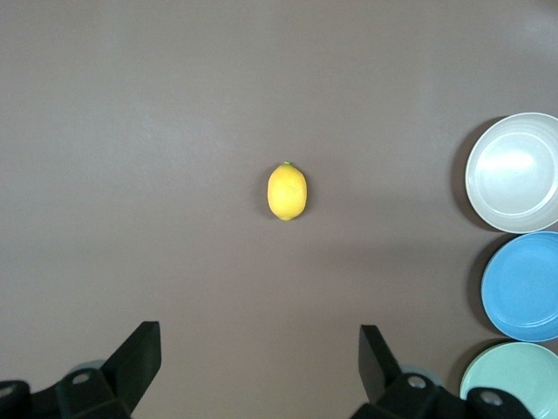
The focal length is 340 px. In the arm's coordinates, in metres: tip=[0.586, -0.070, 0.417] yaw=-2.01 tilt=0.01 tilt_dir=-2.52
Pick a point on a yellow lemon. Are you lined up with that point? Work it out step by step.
Yellow lemon: at (286, 191)
Spot straight below the gripper: (274, 227)
Offset right in the picture ≈ 0.021 m
Offset up in the picture ≈ 0.062 m
Picture right, in the arm's axes = (cos(yaw), sin(yaw)) = (cos(-2.01), sin(-2.01)) = (-0.425, -0.905)
Picture up, in the arm's axes = (-sin(yaw), cos(yaw)) = (0.905, -0.425)
Move = offset right × picture right + offset up × picture up = 0.021 × (-0.425, -0.905) + 0.062 × (0.905, -0.425) = (0.047, -0.045) m
Target = tip + move = (0.586, -0.070) + (0.047, -0.045) = (0.633, -0.115) m
Length of the move = √(0.047² + (-0.045)²) = 0.065 m
Lined up (within 0.02 m)? 0.065 ≥ 0.02, so no
